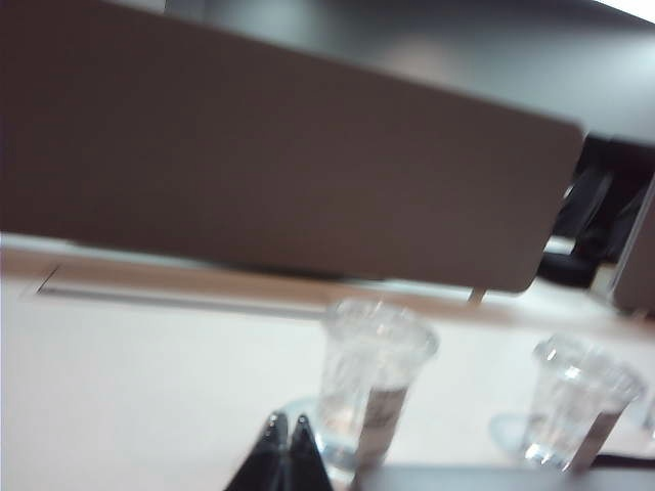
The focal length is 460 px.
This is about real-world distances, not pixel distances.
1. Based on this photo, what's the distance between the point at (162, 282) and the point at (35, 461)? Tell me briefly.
Looks like 34.4 cm.
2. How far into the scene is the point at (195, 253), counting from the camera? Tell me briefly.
The camera is 71.2 cm from the point at (195, 253).
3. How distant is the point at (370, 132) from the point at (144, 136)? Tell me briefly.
I'd say 32.3 cm.
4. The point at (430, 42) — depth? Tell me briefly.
I'd estimate 270.5 cm.
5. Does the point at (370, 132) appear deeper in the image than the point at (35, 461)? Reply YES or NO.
YES
